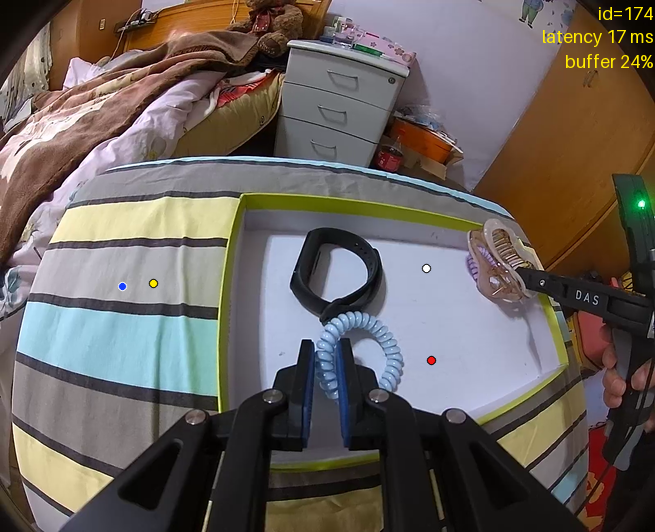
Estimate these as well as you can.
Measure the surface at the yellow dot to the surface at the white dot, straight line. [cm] 20.1 cm
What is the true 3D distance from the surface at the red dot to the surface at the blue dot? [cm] 21.1 cm
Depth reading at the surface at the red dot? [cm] 14.9 cm
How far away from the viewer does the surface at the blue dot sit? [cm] 12.7 cm
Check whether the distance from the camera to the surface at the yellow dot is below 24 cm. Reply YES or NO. YES
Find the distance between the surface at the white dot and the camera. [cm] 19.1 cm
